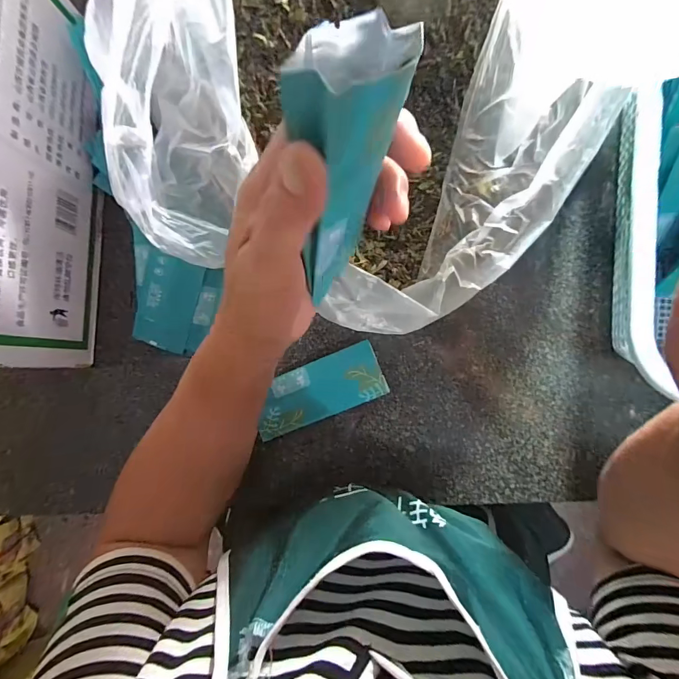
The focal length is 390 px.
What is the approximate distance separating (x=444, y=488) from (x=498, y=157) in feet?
0.933

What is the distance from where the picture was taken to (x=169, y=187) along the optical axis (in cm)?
27.8

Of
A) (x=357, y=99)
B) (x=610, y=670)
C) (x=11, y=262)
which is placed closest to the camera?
(x=357, y=99)

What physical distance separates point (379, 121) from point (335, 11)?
0.173m

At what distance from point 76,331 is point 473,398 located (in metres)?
0.391

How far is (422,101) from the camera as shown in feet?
0.973

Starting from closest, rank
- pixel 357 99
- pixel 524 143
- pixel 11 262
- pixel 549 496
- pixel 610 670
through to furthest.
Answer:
pixel 357 99
pixel 610 670
pixel 524 143
pixel 11 262
pixel 549 496

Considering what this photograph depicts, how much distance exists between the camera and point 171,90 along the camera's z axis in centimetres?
26.3

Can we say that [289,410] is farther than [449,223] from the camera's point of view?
Yes

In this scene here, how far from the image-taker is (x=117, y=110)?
0.230 metres

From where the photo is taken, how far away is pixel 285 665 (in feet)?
0.638

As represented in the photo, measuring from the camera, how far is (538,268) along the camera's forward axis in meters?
0.378

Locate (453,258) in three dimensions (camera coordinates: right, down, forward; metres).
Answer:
(0.077, -0.054, 0.265)

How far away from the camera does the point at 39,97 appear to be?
0.334 meters

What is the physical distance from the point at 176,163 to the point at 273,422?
0.238m

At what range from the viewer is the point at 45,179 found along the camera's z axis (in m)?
0.341

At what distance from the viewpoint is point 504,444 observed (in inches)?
14.59

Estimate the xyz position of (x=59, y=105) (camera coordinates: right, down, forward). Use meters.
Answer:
(-0.259, -0.216, 0.355)

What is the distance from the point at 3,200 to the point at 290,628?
0.371 m

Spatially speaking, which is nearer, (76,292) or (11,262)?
(11,262)

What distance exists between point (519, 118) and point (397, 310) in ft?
0.491

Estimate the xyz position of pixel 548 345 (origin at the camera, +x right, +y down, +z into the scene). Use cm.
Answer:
(19.7, 0.6, 37.5)

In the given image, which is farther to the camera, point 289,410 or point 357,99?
point 289,410
